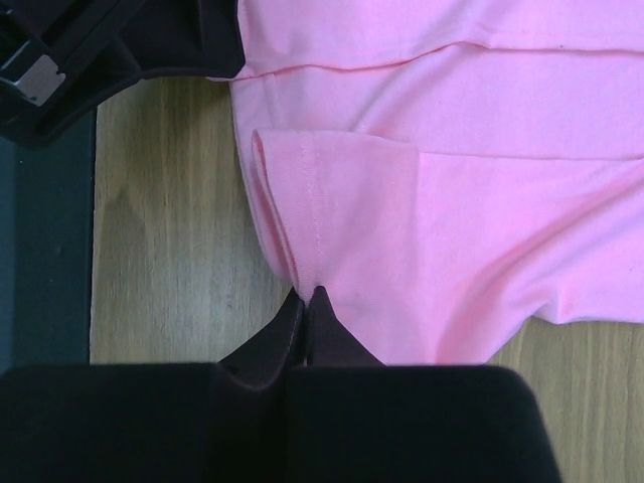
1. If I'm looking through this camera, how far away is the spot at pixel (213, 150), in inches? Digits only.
8.0
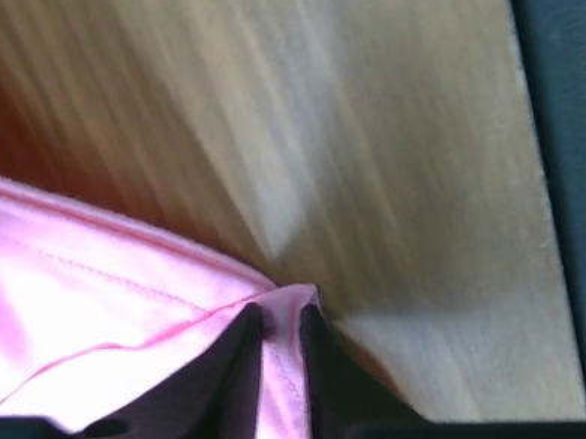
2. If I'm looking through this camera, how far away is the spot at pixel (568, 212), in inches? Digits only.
4.8
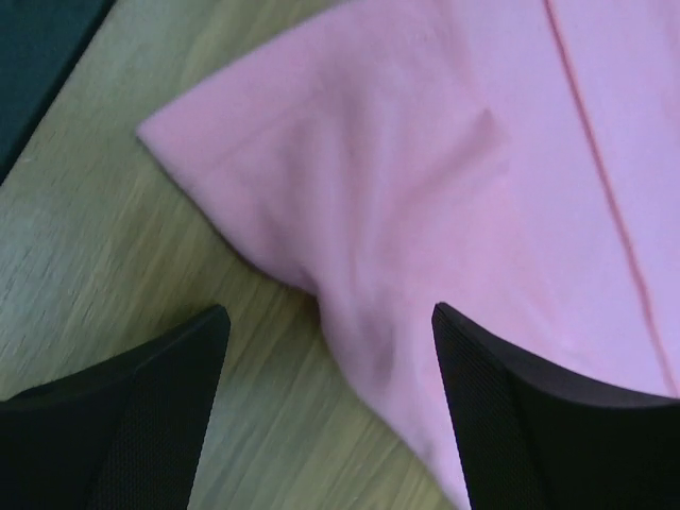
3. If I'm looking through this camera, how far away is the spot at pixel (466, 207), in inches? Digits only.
7.1
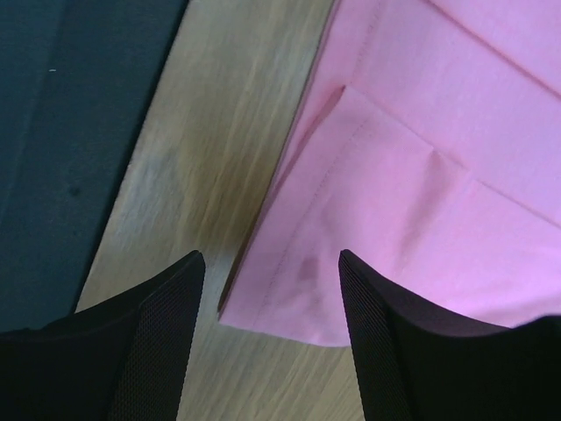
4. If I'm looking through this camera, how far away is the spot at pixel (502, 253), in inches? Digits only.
7.7
